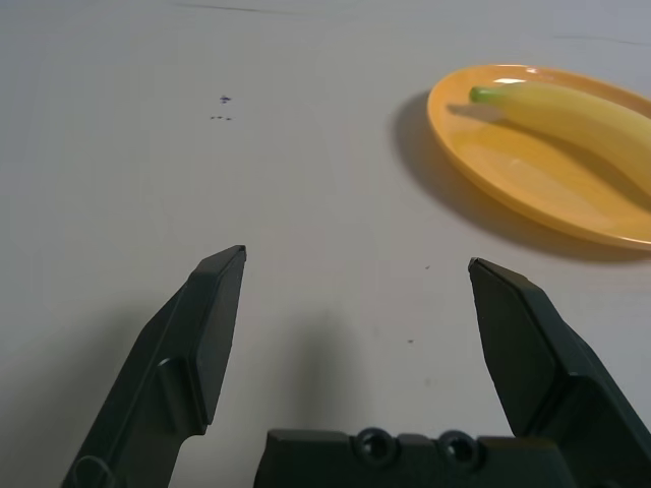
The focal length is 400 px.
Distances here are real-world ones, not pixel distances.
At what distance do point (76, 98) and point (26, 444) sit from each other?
0.227 metres

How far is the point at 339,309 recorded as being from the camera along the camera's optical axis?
179 millimetres

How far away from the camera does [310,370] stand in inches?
6.20

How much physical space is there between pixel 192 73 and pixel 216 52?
3.7 cm

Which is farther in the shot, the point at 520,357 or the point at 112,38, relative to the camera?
the point at 112,38

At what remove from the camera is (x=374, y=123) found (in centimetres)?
27.2

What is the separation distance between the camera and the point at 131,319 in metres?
0.169

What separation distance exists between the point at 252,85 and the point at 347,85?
0.230ft

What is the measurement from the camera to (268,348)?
0.543 feet

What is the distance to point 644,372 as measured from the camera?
0.161 meters

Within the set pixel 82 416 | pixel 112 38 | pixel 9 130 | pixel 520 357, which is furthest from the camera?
pixel 112 38

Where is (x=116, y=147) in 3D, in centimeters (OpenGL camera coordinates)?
(-12.6, 5.9, -24.1)

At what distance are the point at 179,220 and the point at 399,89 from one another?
191 millimetres

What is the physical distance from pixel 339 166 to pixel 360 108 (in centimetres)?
6.6

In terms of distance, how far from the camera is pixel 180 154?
0.240m

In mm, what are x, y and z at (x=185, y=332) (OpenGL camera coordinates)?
(-29, -18, -84)

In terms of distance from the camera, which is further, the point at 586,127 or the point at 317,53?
the point at 317,53

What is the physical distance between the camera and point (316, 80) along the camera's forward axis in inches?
11.91

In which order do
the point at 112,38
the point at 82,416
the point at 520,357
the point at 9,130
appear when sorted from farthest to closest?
the point at 112,38, the point at 9,130, the point at 82,416, the point at 520,357

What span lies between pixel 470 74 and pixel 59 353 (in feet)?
0.938

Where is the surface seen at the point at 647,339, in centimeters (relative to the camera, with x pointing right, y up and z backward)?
(13.9, -4.0, -17.2)

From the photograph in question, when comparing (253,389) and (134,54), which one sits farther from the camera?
(134,54)

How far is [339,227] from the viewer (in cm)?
21.1
